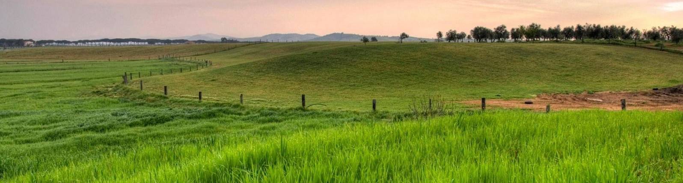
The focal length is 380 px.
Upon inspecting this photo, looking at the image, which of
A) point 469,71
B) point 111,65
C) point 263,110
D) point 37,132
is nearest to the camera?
point 37,132

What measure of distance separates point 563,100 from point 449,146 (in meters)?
30.7

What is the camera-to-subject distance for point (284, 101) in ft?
98.7

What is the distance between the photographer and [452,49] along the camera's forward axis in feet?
234

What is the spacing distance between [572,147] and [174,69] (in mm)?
65834

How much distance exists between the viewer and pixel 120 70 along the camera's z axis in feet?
206

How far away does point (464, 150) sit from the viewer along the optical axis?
420 centimetres

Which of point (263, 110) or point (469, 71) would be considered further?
point (469, 71)

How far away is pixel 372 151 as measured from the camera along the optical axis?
13.5ft

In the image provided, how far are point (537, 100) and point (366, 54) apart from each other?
3793cm

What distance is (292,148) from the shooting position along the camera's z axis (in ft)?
14.4

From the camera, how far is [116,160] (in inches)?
214

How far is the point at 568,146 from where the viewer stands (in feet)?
14.3

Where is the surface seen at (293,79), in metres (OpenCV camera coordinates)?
(-5.97, -1.43, 47.28)

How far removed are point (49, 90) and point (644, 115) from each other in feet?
150

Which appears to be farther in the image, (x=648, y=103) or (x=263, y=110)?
(x=648, y=103)

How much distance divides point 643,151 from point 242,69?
53691mm

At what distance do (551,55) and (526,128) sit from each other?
6781cm

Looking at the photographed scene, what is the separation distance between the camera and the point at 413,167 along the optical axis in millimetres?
3525

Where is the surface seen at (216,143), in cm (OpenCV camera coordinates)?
(-198, 83, 604)

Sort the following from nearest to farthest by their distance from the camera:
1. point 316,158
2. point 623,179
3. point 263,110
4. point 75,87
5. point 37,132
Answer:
point 623,179, point 316,158, point 37,132, point 263,110, point 75,87

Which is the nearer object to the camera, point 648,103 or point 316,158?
point 316,158

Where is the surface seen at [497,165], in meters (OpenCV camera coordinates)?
(1.38, 0.66, 3.38)
